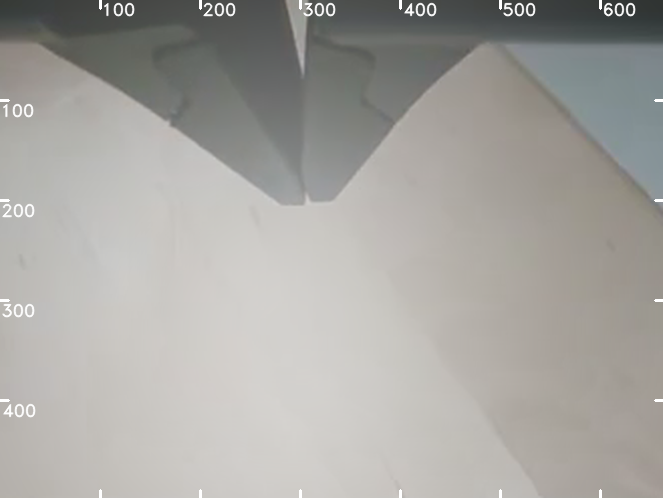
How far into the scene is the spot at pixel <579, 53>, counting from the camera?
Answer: The spot at pixel <579, 53> sits 13.7 cm from the camera.
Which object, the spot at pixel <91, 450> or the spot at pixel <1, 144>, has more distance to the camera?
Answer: In terms of distance to the camera, between the spot at pixel <91, 450> and the spot at pixel <1, 144> the larger belongs to the spot at pixel <1, 144>.
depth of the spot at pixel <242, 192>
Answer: Relative to the camera, the spot at pixel <242, 192> sits at a depth of 14.3 cm.
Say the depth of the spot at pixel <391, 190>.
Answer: The picture puts the spot at pixel <391, 190> at a depth of 13.8 cm.
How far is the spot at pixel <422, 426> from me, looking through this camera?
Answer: By my estimate, the spot at pixel <422, 426> is 12.2 cm from the camera.
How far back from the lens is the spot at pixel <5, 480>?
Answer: The range from the camera to the spot at pixel <5, 480> is 13.2 cm.
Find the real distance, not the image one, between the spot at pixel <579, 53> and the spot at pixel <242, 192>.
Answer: The direct distance between the spot at pixel <579, 53> and the spot at pixel <242, 192> works out to 7.8 cm.
